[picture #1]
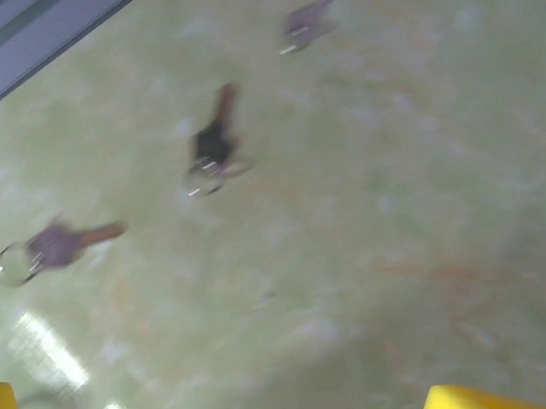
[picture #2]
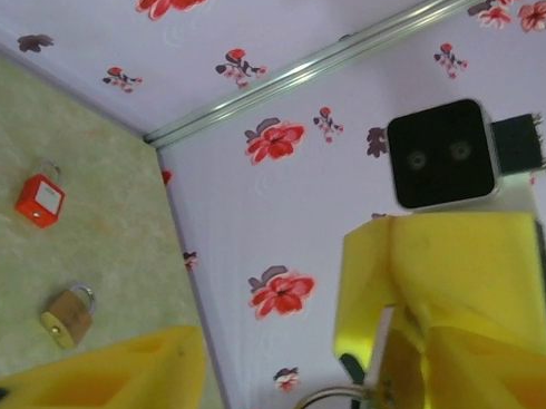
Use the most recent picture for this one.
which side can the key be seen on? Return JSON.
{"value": "right"}

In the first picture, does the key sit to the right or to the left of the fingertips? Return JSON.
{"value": "left"}

